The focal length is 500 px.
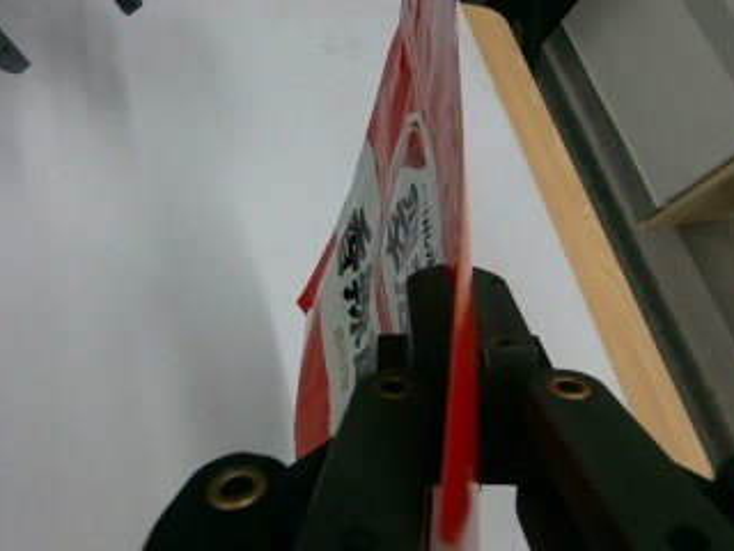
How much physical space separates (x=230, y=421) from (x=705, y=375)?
1.417 m

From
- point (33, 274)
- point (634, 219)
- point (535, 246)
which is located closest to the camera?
point (33, 274)

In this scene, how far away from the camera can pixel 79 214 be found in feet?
1.092

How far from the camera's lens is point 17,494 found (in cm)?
26.1

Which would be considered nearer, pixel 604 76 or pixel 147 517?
pixel 147 517

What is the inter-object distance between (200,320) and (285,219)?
0.323ft

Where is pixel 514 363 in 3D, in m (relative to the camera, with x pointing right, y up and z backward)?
(0.023, -0.014, -0.075)

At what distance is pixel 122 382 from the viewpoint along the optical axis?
297 millimetres

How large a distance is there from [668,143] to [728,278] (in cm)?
49.6

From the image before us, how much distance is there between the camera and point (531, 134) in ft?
1.780

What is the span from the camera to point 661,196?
1403mm

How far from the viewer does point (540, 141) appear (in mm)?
542

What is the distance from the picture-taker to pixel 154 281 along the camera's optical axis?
329 mm

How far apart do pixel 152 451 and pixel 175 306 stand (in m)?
0.087

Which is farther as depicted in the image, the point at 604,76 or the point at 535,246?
the point at 604,76

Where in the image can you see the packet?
[400,242]

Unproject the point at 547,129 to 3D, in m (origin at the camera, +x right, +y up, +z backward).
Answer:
(0.207, 0.167, -0.556)

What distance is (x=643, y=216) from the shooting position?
145.6 cm
